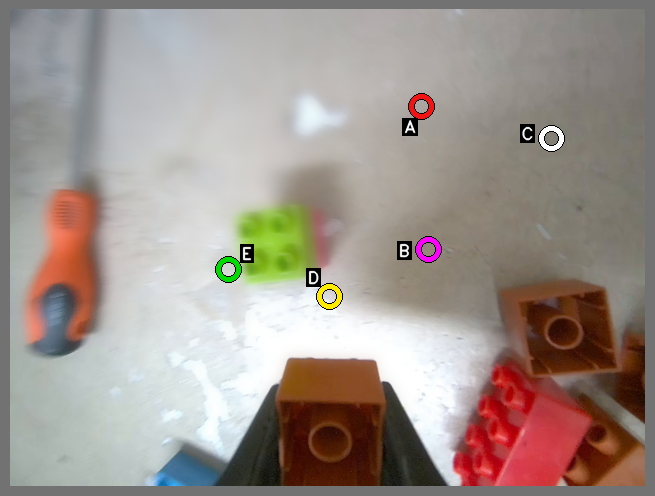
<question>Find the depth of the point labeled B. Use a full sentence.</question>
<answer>Seen from the camera, the point labeled B lies at a depth of 0.14 metres.</answer>
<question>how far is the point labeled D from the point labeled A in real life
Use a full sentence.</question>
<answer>The point labeled D lies at a distance from the point labeled A of about 0.11 metres.</answer>
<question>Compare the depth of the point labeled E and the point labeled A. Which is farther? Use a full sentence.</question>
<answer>As for the point labeled E and the point labeled A, the farther away is the point labeled E.</answer>
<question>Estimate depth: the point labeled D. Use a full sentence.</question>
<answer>The scene depth at the point labeled D is 0.16 metres.</answer>
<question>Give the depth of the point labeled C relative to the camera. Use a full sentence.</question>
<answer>The distance from the camera to the point labeled C is 0.13 metres.</answer>
